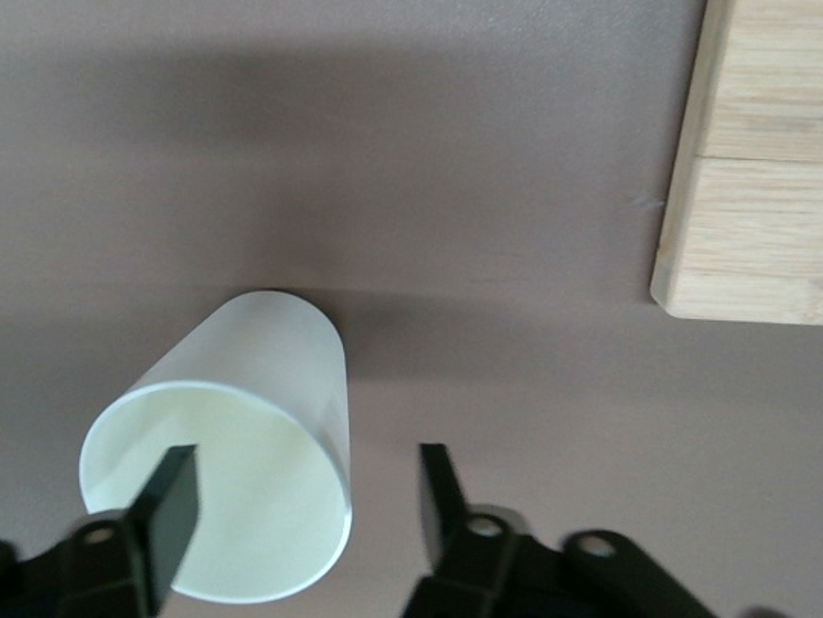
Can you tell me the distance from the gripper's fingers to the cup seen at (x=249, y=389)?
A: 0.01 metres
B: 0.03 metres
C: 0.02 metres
B
